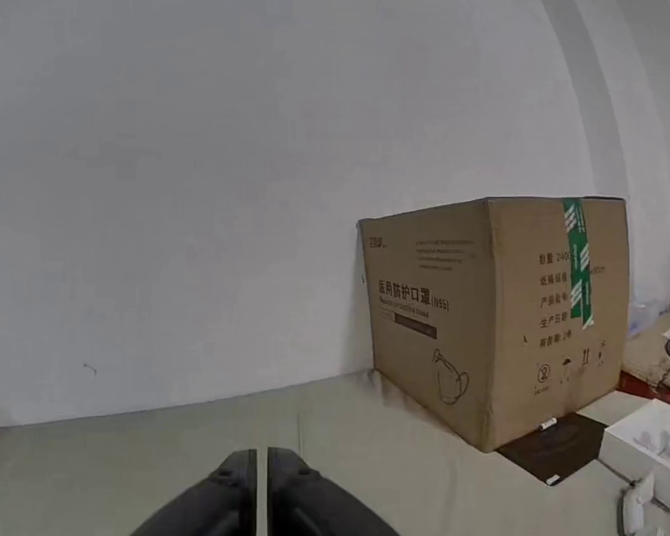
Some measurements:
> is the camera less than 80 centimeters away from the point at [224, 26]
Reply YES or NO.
NO
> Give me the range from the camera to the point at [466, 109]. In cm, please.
It's roughly 129.4 centimeters from the lens.
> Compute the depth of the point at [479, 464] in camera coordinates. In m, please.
Approximately 0.610 meters.
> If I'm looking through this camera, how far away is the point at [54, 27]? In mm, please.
About 810 millimeters from the camera.
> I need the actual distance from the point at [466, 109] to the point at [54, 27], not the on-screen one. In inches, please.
My estimate is 59.9 inches.
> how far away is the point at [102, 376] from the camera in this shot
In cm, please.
Close to 92.0 centimeters.
